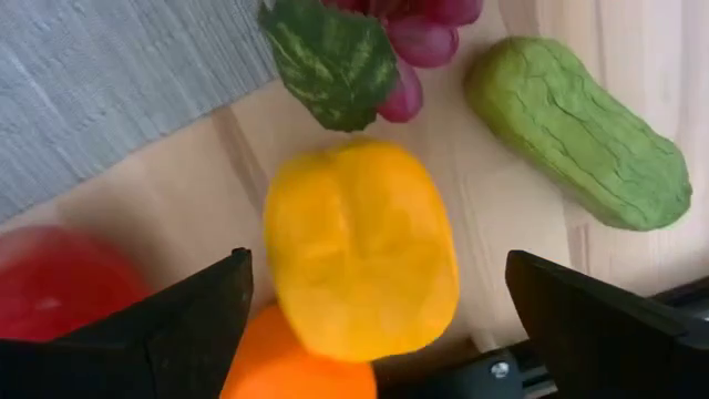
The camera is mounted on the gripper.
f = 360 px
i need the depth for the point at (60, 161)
15.6cm, roughly.

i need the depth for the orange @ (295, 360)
14.9cm, roughly.

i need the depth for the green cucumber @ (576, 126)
13.6cm, roughly.

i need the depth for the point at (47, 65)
14.2cm, roughly.

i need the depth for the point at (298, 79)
11.6cm, roughly.

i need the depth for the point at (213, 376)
8.0cm, roughly.

